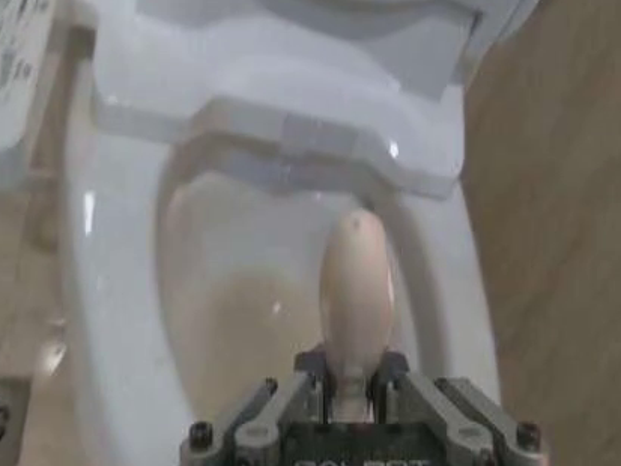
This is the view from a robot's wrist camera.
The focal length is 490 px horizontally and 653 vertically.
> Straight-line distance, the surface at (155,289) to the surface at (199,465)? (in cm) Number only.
25.8
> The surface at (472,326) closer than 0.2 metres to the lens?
No.
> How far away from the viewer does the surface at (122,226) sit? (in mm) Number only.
381
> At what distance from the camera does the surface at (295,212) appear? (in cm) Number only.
58.5
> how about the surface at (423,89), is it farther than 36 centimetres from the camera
Yes.
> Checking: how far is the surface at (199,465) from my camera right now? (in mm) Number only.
122
